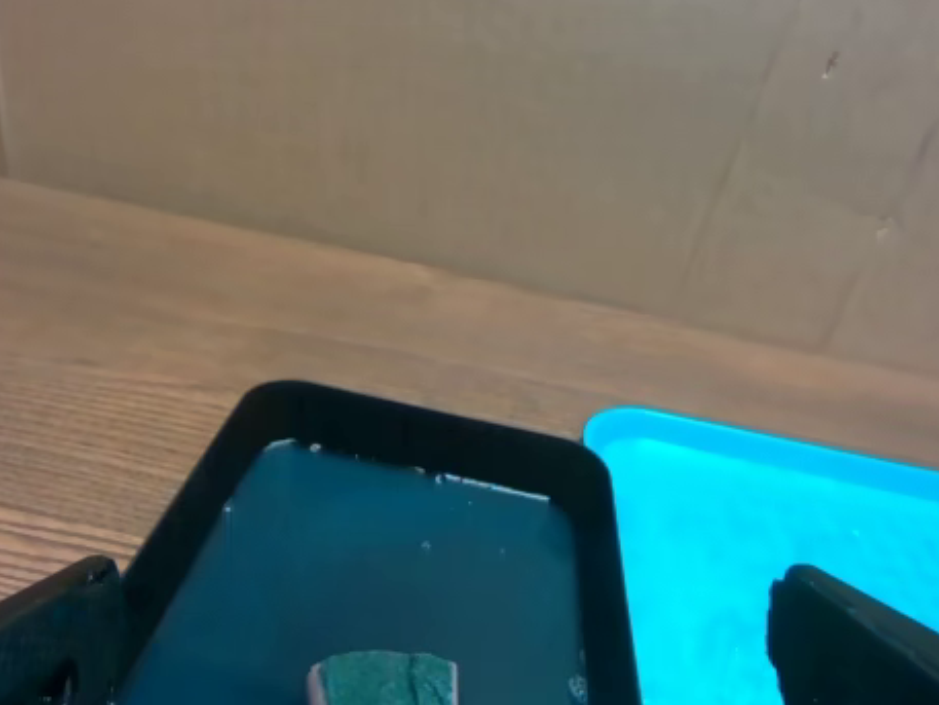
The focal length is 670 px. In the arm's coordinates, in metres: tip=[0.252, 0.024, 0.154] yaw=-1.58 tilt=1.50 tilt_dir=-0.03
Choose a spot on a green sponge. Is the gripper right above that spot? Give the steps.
Green sponge: pixel (383, 691)
Spot straight below the gripper: below the image
Gap right in the image ≈ 0.003 m
Gap up in the image ≈ 0.072 m
Image right, in the arm's axes = (cos(yaw), sin(yaw)) = (cos(-1.58), sin(-1.58)) = (-0.009, -1.000)
Image up, in the arm's axes = (-sin(yaw), cos(yaw)) = (1.000, -0.009)
Move = gap right × image right + gap up × image up = 0.003 × (-0.009, -1.000) + 0.072 × (1.000, -0.009) = (0.072, -0.004) m
Target = tip + move = (0.252, 0.024) + (0.072, -0.004) = (0.324, 0.020) m
Length of the move = √(0.072² + (-0.004)²) = 0.072 m
Lined up (within 0.02 m)? 0.072 ≥ 0.02, so no
